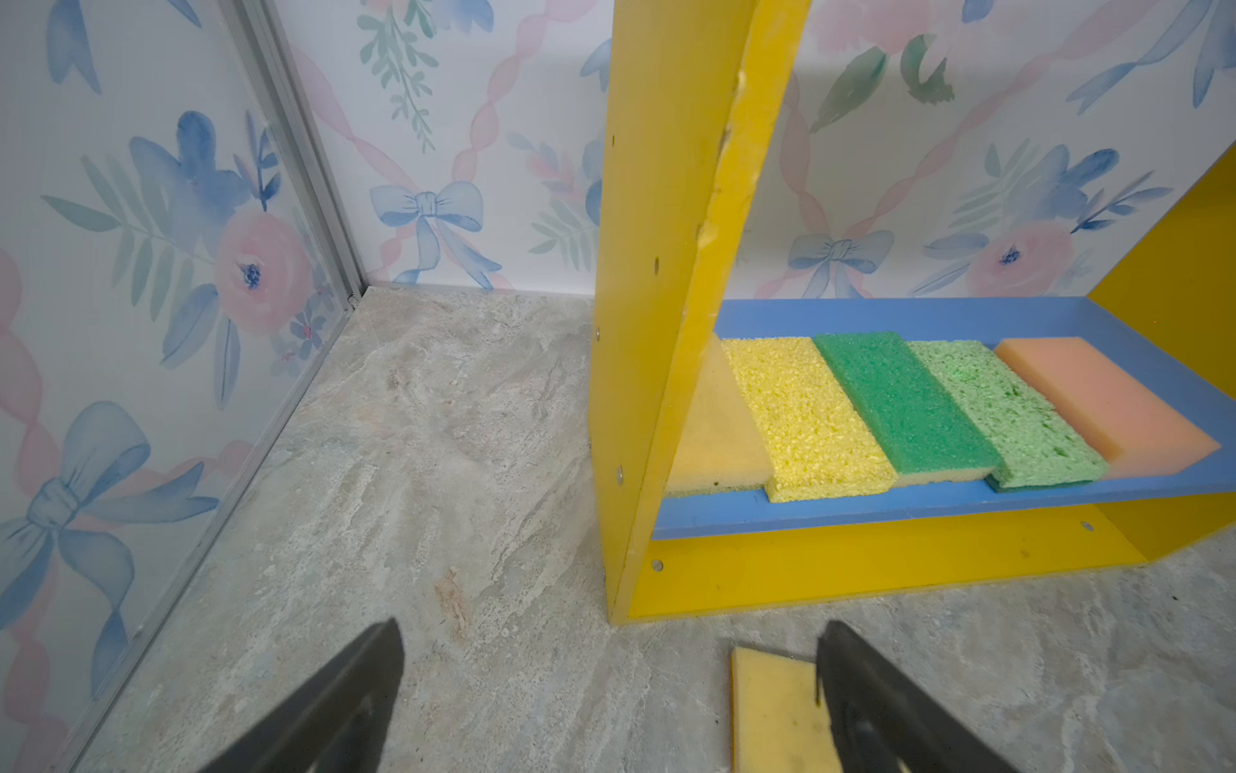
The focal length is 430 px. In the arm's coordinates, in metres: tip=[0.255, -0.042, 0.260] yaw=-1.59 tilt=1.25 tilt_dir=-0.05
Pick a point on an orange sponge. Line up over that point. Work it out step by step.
Orange sponge: pixel (1088, 395)
Going straight down, the gripper lands: below the picture
Gap right in the picture ≈ 0.333 m
Gap up in the picture ≈ 0.170 m
Picture right, in the arm's axes = (cos(yaw), sin(yaw)) = (cos(-1.59), sin(-1.59)) = (-0.019, -1.000)
Picture up, in the arm's axes = (-sin(yaw), cos(yaw)) = (1.000, -0.019)
Move = gap right × picture right + gap up × picture up = 0.333 × (-0.019, -1.000) + 0.170 × (1.000, -0.019) = (0.164, -0.336) m
Target = tip + move = (0.255, -0.042) + (0.164, -0.336) = (0.419, -0.378) m
Distance to move = √(0.164² + (-0.336)²) = 0.374 m
Lined up already (within 0.02 m)? 0.374 ≥ 0.02, so no
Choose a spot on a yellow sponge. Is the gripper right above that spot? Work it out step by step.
Yellow sponge: pixel (830, 460)
Going straight down, the gripper lands: below the picture
Gap right in the picture ≈ 0.142 m
Gap up in the picture ≈ 0.123 m
Picture right, in the arm's axes = (cos(yaw), sin(yaw)) = (cos(-1.59), sin(-1.59)) = (-0.019, -1.000)
Picture up, in the arm's axes = (-sin(yaw), cos(yaw)) = (1.000, -0.019)
Move = gap right × picture right + gap up × picture up = 0.142 × (-0.019, -1.000) + 0.123 × (1.000, -0.019) = (0.120, -0.144) m
Target = tip + move = (0.255, -0.042) + (0.120, -0.144) = (0.375, -0.186) m
Distance to move = √(0.120² + (-0.144)²) = 0.187 m
Lined up (within 0.02 m)? 0.187 ≥ 0.02, so no
